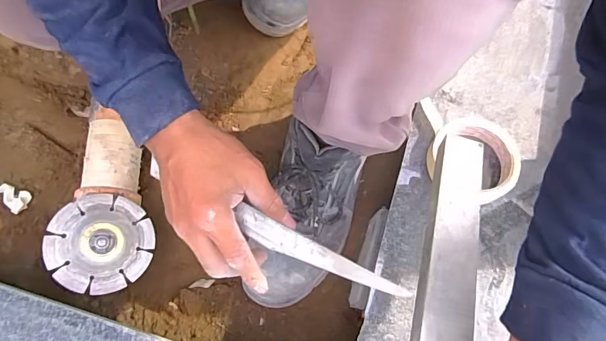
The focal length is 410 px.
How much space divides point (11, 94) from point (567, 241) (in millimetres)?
700

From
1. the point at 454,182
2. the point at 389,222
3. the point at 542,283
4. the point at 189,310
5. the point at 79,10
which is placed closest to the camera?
the point at 542,283

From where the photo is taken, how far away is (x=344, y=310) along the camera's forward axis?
1.642 ft

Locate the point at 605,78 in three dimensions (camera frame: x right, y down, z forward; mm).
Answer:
(183, -56, 246)

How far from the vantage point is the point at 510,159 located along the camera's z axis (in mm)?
445

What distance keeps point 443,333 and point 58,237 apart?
1.283 feet

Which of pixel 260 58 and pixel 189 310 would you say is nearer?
pixel 189 310

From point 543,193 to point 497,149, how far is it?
0.20 m

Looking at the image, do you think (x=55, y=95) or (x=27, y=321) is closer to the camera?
(x=27, y=321)

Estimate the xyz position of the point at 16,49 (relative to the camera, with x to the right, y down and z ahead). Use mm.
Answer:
(-418, -177, 607)

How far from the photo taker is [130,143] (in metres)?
0.52

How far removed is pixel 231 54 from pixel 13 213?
358mm

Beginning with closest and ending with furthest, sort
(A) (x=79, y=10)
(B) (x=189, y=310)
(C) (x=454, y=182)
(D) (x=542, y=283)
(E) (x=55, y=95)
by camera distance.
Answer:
(D) (x=542, y=283)
(A) (x=79, y=10)
(C) (x=454, y=182)
(B) (x=189, y=310)
(E) (x=55, y=95)

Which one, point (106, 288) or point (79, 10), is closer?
point (79, 10)

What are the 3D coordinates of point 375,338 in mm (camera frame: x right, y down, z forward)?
(72, 164, 400)

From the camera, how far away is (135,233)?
47.2 centimetres

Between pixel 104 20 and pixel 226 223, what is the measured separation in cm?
17.1

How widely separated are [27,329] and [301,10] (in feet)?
1.60

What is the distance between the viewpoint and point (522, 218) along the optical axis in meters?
0.44

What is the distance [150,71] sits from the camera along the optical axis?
30.4cm

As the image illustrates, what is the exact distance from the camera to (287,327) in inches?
19.38

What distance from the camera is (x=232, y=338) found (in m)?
0.48

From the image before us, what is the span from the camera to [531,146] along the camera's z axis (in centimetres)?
47.4
